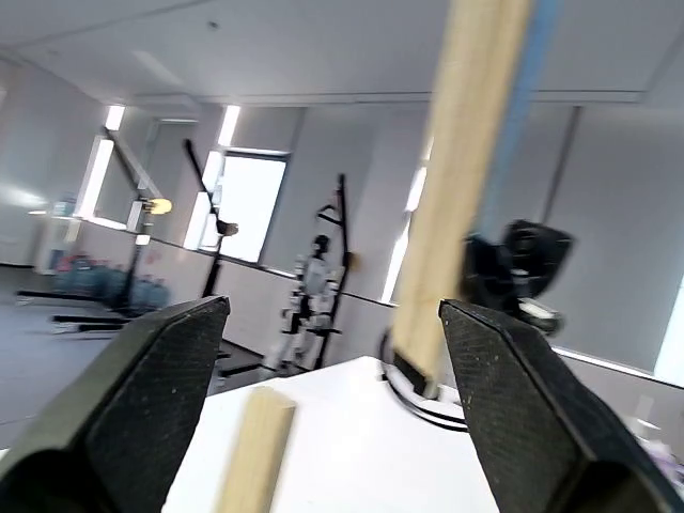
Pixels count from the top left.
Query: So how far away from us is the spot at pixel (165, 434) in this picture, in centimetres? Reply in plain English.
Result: Close to 6.6 centimeters.
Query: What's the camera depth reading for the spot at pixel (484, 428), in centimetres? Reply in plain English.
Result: Close to 7.2 centimeters.
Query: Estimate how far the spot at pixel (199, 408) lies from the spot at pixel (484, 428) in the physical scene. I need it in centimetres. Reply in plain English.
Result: They're about 6.8 centimeters apart.
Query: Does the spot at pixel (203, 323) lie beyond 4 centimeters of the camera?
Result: Yes.
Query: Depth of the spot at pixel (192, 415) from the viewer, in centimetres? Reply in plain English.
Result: Its depth is about 7.8 centimeters.
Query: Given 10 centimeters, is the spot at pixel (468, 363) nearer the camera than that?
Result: Yes.
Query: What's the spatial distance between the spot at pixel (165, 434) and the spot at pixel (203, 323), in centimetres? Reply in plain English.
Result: About 2.7 centimeters, straight-line.
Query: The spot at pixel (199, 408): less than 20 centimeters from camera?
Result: Yes.
